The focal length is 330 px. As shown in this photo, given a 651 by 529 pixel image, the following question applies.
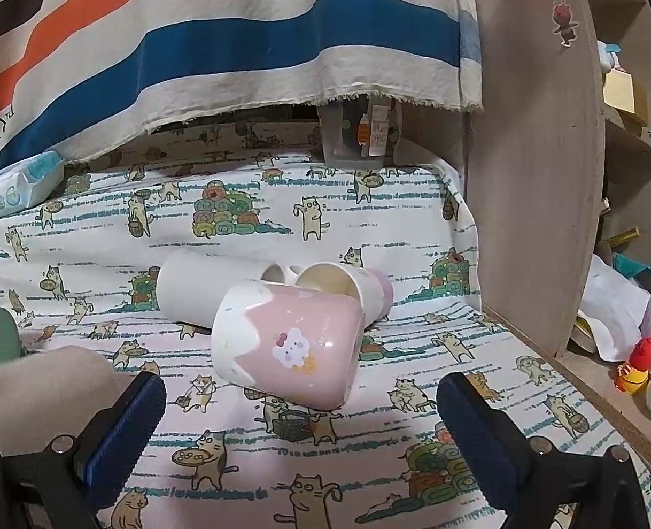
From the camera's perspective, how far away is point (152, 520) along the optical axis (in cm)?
12.3

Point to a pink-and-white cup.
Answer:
(292,346)

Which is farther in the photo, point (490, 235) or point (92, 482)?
point (490, 235)

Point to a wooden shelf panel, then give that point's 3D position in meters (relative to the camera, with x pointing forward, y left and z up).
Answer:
[537, 159], at (0.275, -0.221, 0.110)

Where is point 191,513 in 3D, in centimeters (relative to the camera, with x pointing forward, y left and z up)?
(13.3, 7.3, -14.0)

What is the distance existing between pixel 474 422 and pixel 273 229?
321mm

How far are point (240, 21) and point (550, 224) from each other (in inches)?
15.20

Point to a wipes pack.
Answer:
(8, 191)

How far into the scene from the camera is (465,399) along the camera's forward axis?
0.283ft

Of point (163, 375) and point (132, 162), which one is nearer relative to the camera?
point (163, 375)

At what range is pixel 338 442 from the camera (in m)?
0.198

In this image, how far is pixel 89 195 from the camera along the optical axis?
1.018 feet

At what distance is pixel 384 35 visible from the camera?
0.260 meters

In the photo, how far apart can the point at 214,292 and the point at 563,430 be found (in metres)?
0.324

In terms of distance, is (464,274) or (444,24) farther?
(464,274)

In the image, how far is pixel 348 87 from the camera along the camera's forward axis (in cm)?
27.6

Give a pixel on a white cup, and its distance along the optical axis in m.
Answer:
(201, 292), 0.289 m

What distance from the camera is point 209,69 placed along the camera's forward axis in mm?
279

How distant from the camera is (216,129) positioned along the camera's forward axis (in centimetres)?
45.7

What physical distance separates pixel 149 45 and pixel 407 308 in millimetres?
428

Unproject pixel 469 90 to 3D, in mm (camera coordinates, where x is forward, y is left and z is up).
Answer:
(308, -165, 197)
